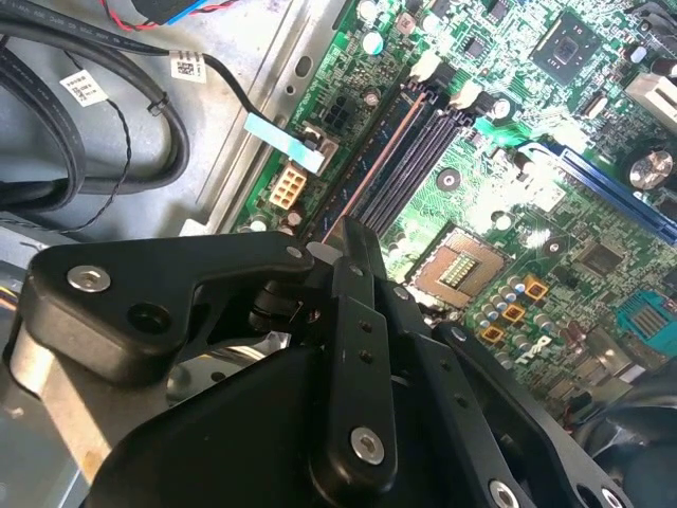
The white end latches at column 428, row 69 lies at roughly 16.1 cm from the camera.
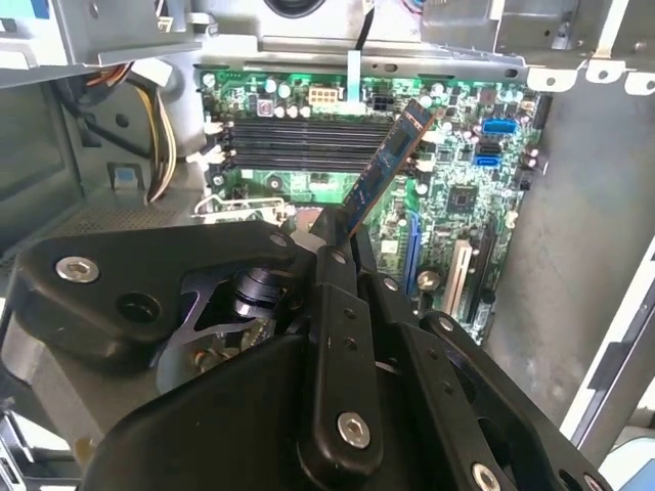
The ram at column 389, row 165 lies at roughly 14.5 cm from the camera.
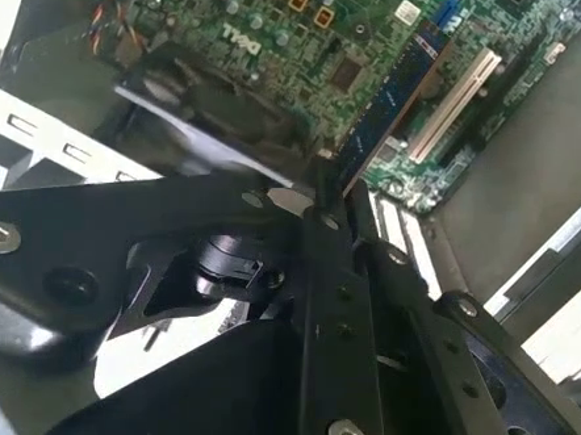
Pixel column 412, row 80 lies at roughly 14.0 cm from the camera.
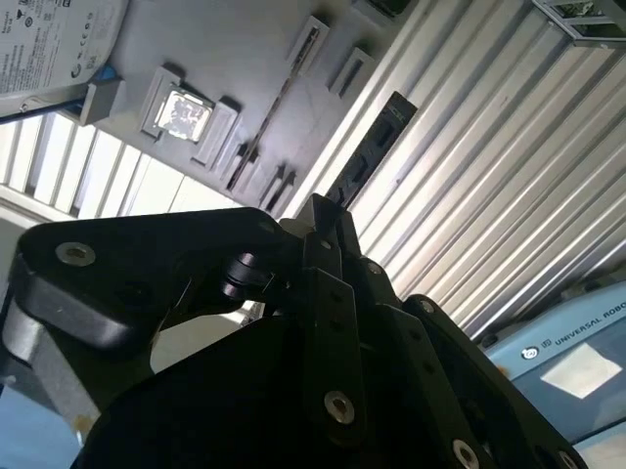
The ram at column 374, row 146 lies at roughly 14.2 cm from the camera.
